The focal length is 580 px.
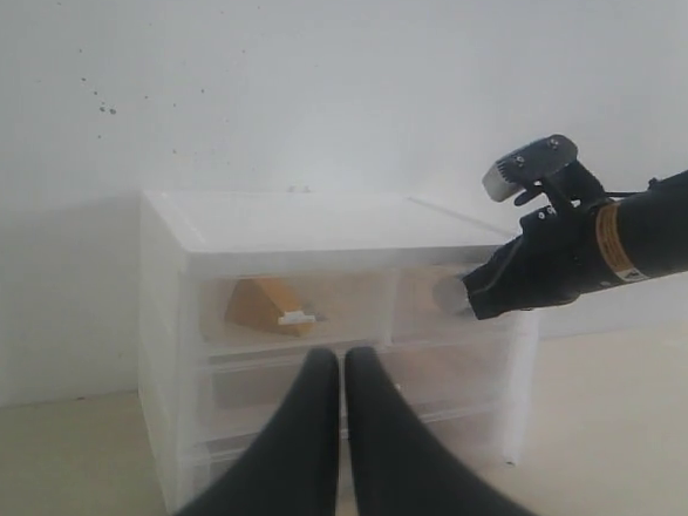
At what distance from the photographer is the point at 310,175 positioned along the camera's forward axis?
0.64 meters

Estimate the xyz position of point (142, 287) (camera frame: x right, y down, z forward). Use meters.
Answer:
(-0.200, 0.030, 0.576)

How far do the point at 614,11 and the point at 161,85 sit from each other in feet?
1.90

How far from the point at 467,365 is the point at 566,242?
0.17 meters

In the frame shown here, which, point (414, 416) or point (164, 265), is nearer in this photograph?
point (414, 416)

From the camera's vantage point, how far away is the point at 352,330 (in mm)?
476

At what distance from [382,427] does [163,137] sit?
1.759 ft

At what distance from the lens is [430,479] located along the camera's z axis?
0.233ft

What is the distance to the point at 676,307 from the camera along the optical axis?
0.95 meters

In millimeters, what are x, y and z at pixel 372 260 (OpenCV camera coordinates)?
(22, 2, 451)

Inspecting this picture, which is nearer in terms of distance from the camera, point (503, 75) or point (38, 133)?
point (38, 133)

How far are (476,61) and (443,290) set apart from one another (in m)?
0.33

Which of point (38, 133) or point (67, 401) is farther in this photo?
point (67, 401)

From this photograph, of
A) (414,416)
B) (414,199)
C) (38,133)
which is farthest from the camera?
(414,199)

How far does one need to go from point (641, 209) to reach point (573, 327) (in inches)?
21.50

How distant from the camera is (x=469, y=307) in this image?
1.697 ft

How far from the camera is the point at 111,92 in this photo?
0.54 metres

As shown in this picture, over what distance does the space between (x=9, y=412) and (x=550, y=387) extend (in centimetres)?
59.9

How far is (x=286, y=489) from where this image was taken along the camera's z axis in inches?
2.74

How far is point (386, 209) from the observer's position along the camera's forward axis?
2.009 feet

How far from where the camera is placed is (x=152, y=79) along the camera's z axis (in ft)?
1.80

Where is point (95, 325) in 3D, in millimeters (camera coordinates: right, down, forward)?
(-251, 68, 588)

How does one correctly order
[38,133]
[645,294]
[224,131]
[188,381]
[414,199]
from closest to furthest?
[188,381] → [38,133] → [224,131] → [414,199] → [645,294]
